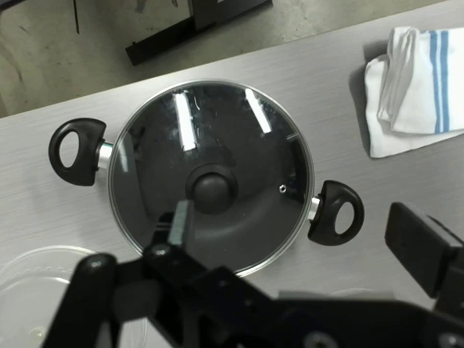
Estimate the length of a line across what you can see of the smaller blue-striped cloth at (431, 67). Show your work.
True size ≈ 14.5 cm
Endpoints: (431, 30), (433, 133)
Size in pixels = √((433 − 431)² + (133 − 30)²) = 103 px
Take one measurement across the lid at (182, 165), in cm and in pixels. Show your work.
True size ≈ 24.7 cm
Endpoints: (113, 149), (309, 196)
Size in pixels = √((309 − 113)² + (196 − 149)²) = 202 px
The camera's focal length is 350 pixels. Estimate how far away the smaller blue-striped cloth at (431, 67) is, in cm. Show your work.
Distance from the camera = focal length × true size ÷ size in pixels = 350 × 14.5 ÷ 103 = 49.3 cm
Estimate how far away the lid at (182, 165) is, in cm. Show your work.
Distance from the camera = focal length × true size ÷ size in pixels = 350 × 24.7 ÷ 202 = 42.8 cm
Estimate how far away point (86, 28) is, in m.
1.393
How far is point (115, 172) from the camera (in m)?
0.439
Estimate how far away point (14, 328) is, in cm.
52.1
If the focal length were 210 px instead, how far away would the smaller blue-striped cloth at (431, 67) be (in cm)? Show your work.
Distance from the camera = focal length × true size ÷ size in pixels = 210 × 14.5 ÷ 103 = 29.6 cm
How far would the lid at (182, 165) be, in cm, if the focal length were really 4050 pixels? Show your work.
Distance from the camera = focal length × true size ÷ size in pixels = 4050 × 24.7 ÷ 202 = 495.2 cm
